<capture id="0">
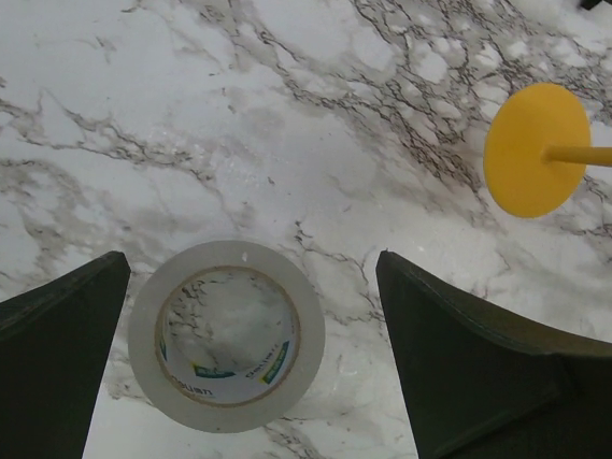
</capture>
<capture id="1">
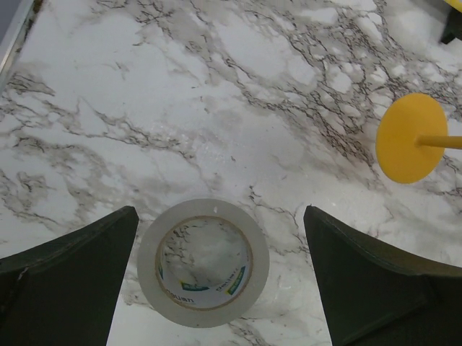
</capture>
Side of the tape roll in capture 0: left.
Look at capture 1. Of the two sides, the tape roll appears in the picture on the left.
